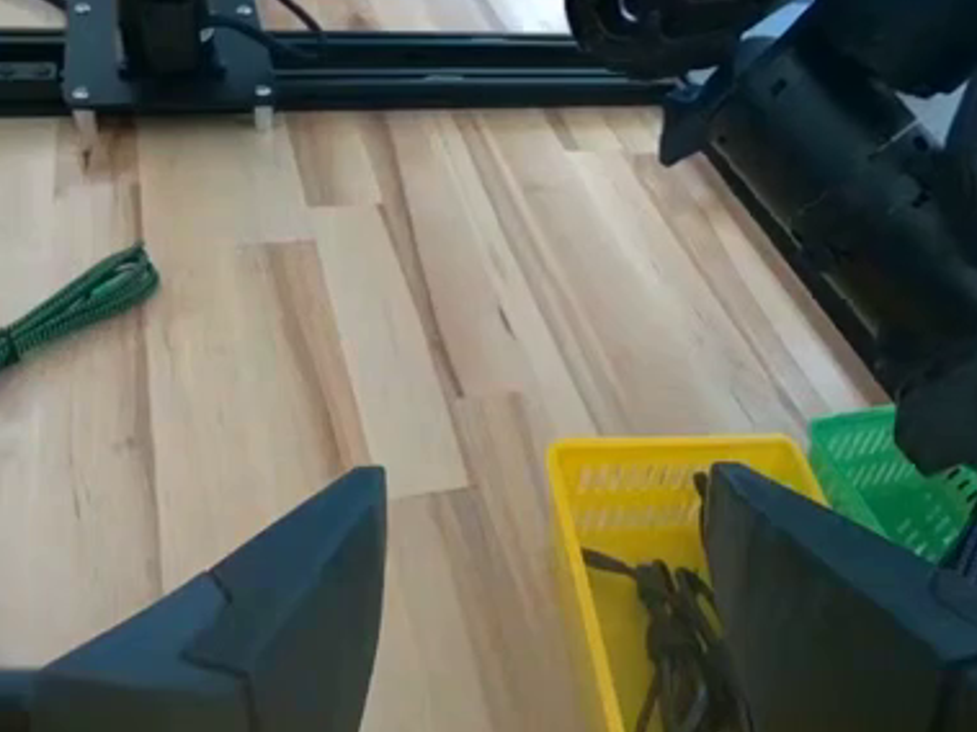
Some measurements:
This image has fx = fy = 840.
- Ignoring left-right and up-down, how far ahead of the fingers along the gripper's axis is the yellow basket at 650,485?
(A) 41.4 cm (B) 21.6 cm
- B
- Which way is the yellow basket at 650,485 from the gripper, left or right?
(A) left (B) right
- B
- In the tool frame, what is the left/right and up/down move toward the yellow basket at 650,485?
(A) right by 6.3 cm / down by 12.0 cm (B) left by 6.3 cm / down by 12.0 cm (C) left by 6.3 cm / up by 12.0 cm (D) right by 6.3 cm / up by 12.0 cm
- A
